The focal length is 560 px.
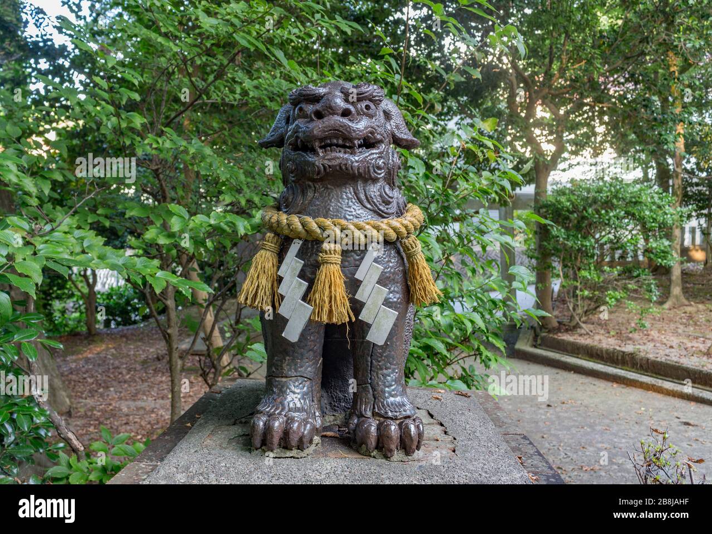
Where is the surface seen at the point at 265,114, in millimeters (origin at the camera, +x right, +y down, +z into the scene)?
(-687, -1155, 4239)

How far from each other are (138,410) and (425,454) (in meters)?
4.40

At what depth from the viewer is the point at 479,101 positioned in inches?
252

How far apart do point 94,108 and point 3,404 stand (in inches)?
53.3

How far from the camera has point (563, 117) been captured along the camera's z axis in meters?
6.53

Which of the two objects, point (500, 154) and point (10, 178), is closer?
point (10, 178)

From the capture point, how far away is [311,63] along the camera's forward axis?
497 cm

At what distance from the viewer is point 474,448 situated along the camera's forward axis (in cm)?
200

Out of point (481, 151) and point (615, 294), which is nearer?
point (481, 151)

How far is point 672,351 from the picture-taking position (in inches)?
226

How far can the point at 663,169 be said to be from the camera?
25.9 ft

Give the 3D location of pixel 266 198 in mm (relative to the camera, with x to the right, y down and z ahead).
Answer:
(-533, -407, 3326)

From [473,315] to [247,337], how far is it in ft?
4.53

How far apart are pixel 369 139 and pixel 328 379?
0.96m

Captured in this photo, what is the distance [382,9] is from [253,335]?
11.2ft

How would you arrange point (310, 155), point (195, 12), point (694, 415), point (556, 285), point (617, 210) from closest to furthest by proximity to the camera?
point (310, 155)
point (195, 12)
point (694, 415)
point (617, 210)
point (556, 285)

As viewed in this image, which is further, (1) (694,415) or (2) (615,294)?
(2) (615,294)

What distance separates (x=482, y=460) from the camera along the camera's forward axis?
1.89 meters

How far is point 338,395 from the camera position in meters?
2.27

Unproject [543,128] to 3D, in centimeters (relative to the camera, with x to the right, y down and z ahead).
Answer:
(222, -165, 664)

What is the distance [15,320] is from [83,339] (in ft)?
23.0

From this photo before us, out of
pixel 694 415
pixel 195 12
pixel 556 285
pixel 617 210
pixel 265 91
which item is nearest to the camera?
pixel 195 12

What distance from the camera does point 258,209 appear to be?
3.30 metres
